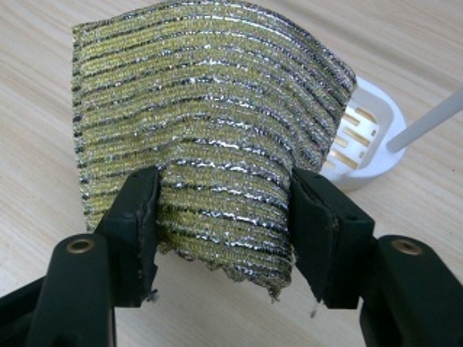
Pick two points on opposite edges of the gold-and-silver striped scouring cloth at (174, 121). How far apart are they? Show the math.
Actual size ≈ 9.5 cm
Edges: (73, 87), (318, 169)
Size in pixels = √((318 - 73)² + (169 - 87)²) = 258 px
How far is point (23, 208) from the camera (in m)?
0.190
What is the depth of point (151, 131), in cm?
9.9
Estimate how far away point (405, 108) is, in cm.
21.4
